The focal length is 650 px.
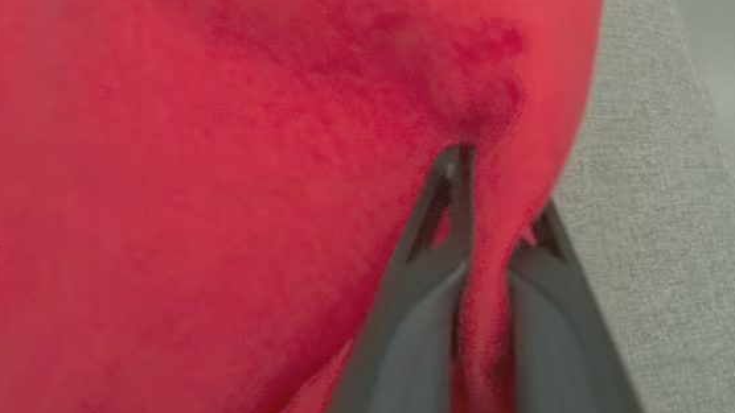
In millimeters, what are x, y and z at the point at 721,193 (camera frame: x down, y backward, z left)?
(-4, -235, -135)

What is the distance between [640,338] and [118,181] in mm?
165

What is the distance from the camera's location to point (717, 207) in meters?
0.233

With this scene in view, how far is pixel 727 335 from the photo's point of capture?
214 millimetres

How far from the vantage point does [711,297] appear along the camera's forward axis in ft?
0.716

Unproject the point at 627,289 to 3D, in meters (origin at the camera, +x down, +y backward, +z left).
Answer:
(0.028, -0.214, -0.087)

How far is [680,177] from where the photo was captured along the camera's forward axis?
0.234 metres

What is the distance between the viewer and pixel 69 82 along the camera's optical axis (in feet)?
0.624

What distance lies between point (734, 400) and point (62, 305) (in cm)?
20.2

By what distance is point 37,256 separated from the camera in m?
0.187

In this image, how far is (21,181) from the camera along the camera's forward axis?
19.2cm

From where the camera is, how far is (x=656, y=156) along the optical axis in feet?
0.769

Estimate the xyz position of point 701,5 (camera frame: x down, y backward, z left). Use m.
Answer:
(-0.212, -0.632, -0.356)

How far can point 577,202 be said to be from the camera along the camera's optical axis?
22.1 centimetres
